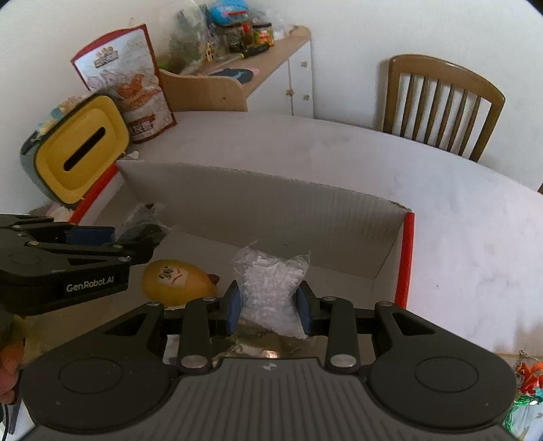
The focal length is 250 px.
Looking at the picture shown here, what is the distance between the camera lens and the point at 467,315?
0.639 ft

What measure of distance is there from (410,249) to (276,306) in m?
0.09

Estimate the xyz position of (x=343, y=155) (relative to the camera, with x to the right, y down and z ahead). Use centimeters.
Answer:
(11.0, -10.4, 35.0)

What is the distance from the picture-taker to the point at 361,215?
172 millimetres

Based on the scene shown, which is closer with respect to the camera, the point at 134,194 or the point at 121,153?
the point at 134,194

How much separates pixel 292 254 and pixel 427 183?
0.734 feet

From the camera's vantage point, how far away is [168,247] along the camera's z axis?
0.29m

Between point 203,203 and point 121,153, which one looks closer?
point 203,203

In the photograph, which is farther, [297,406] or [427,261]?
[427,261]

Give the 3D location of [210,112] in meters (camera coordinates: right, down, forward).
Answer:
(-0.120, -0.236, 0.477)

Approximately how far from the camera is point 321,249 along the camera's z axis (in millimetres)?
224

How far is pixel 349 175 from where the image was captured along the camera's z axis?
325mm

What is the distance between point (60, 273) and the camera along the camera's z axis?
0.08 meters

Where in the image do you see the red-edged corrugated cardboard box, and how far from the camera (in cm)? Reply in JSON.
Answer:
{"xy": [272, 203], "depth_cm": 20.2}

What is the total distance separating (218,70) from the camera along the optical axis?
0.56m

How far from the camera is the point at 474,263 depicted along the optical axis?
0.740 feet

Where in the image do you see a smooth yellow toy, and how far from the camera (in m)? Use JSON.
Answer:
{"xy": [176, 282], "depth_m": 0.206}

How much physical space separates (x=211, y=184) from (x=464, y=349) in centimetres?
20.4

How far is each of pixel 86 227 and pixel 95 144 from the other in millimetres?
259
